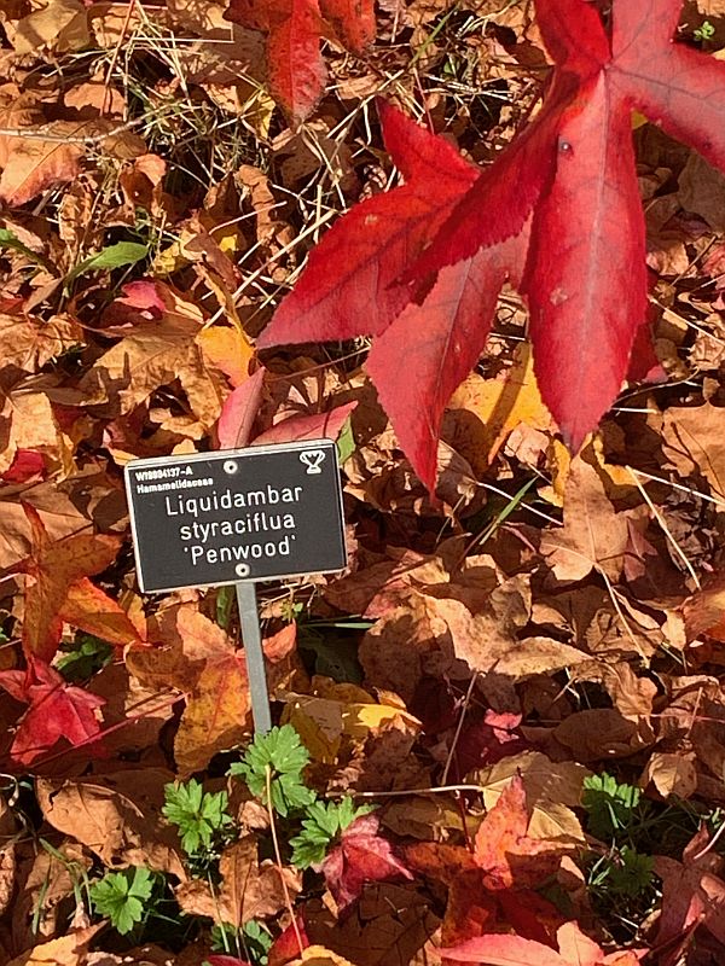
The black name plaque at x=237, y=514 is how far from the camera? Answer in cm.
69.4 cm
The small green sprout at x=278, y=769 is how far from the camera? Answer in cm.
70.2 cm
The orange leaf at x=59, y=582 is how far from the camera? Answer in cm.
74.7 cm
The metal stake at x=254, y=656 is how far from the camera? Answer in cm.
70.2 cm
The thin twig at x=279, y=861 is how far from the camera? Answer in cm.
69.6 cm
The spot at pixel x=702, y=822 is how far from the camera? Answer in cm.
72.5 cm
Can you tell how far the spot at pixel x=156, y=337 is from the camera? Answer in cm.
81.8 cm
